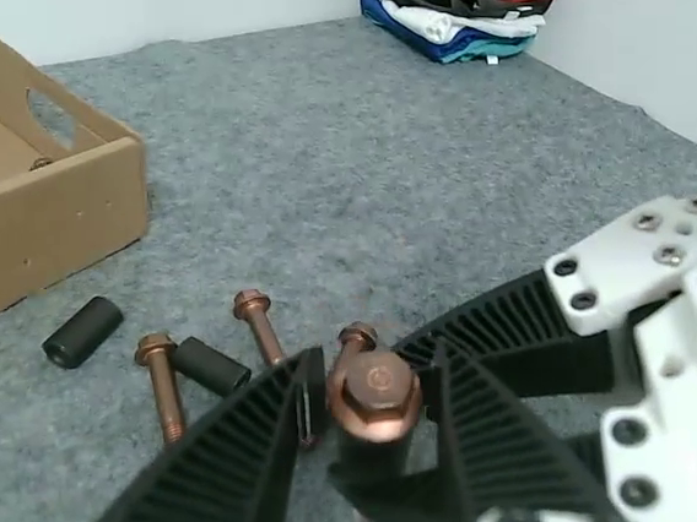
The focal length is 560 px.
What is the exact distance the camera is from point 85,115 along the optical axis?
10.33 inches

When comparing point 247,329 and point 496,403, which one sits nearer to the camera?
point 496,403

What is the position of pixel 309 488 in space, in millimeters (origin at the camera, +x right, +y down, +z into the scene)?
(-14, 85, 206)

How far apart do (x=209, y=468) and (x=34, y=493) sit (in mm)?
135

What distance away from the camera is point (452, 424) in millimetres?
96

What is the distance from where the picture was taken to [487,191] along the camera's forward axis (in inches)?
14.47

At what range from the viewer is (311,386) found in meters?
0.12

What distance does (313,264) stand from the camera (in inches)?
11.37

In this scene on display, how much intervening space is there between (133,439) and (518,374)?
0.14 meters

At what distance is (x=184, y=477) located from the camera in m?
0.09

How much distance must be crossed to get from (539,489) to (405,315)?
196 millimetres

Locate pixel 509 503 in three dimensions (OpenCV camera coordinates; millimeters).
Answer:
(23, 34, 78)

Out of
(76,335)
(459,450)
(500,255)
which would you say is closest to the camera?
(459,450)

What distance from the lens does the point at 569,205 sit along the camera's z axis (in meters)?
0.37

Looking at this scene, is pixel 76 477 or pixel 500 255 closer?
pixel 76 477

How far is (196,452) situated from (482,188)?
0.31m

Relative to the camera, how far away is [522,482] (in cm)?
8.1
